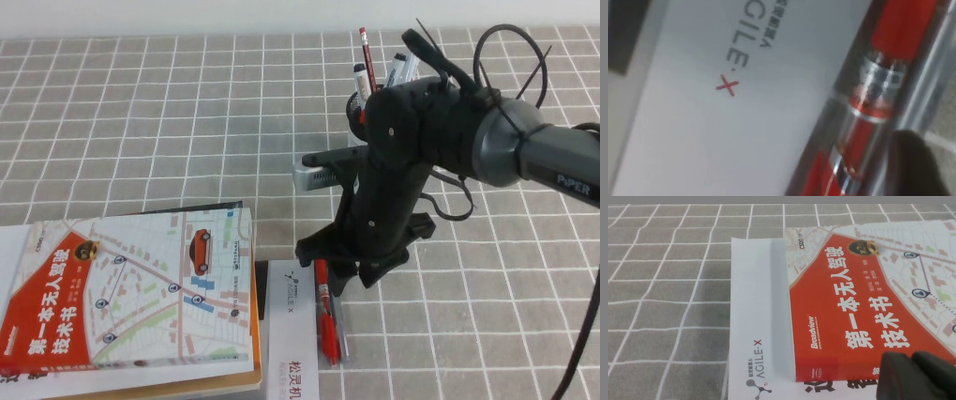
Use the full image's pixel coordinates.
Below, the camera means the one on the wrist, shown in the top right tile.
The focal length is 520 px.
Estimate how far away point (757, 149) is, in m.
0.16
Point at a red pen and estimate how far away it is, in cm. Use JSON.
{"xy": [912, 0], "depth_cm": 13.3}
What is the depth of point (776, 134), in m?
0.16
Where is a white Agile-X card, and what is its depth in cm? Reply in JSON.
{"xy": [752, 69], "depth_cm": 15.1}
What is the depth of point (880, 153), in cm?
15.1
